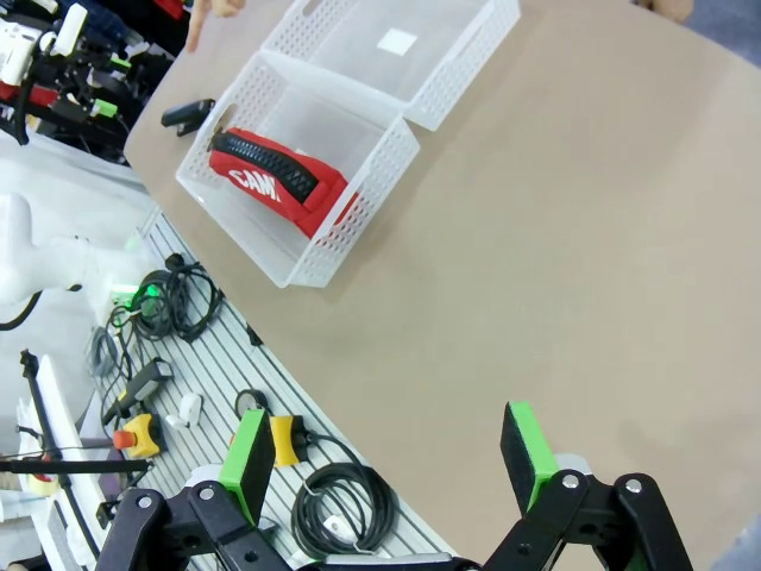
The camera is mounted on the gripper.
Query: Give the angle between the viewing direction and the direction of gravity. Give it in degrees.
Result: 30
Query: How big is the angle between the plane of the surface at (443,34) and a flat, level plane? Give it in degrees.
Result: 1
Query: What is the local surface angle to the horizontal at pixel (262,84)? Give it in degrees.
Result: 84
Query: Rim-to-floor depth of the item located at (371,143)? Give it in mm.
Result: 71
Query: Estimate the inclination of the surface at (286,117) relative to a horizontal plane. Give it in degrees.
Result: 1
